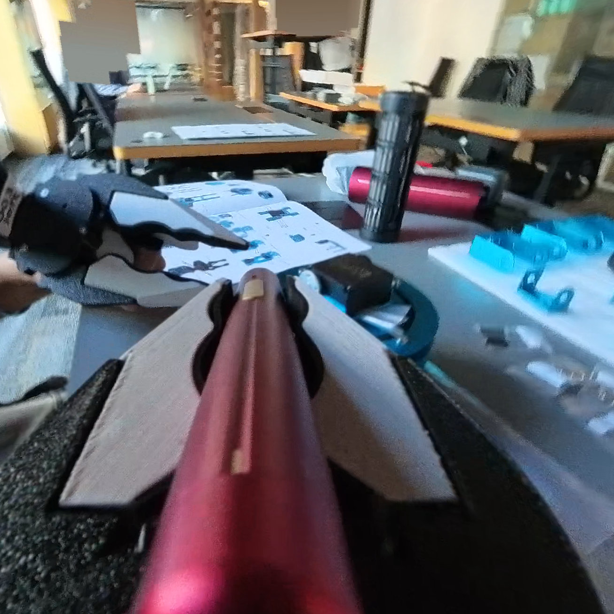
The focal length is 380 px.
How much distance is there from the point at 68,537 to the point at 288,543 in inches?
1.45

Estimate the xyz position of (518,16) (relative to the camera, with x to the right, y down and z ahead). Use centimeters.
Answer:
(221.4, -314.1, 456.8)

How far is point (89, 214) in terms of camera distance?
25.0cm

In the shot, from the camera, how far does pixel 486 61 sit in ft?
11.745

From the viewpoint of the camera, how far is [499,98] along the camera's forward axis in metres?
3.515

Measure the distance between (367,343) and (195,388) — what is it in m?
0.045

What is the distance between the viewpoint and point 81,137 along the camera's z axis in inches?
102.06

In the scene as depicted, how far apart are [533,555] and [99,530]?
65mm

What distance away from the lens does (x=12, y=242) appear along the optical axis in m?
0.243

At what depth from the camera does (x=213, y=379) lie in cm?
7.5

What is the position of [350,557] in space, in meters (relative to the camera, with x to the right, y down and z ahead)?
(0.005, 0.034, 0.051)

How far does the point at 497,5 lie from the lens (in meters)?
4.740

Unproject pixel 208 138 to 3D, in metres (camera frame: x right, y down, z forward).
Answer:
(-0.317, -0.516, 1.152)

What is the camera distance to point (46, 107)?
4.051m

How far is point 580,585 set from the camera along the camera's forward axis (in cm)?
5.6
